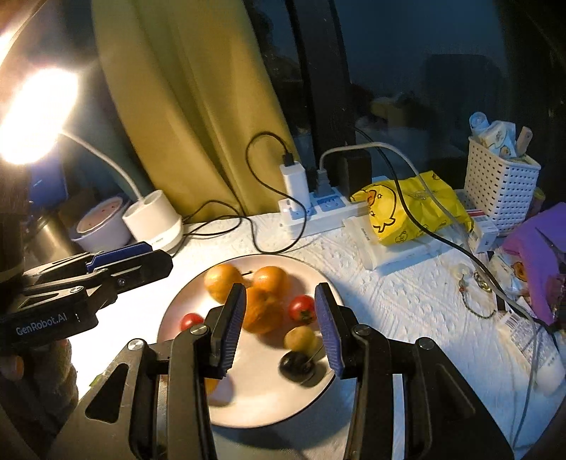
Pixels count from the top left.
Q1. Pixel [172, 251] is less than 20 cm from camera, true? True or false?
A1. False

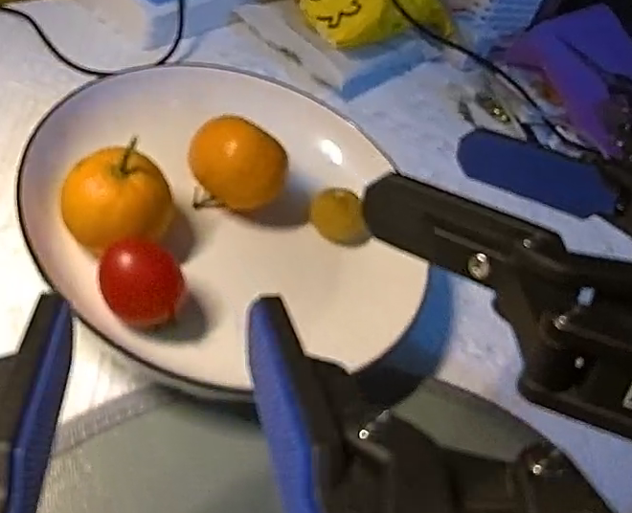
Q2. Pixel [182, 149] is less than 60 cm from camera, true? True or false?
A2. True

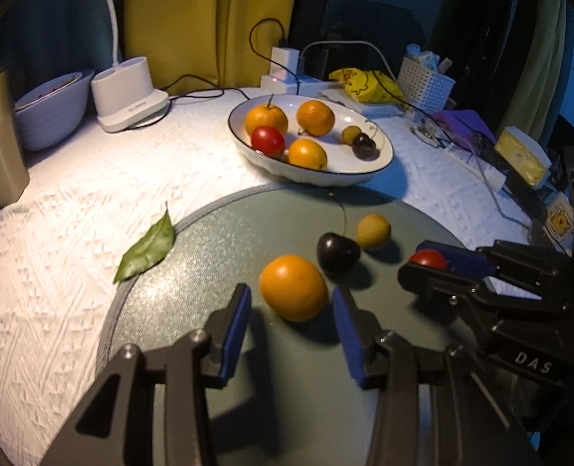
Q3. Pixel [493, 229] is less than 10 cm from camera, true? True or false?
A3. False

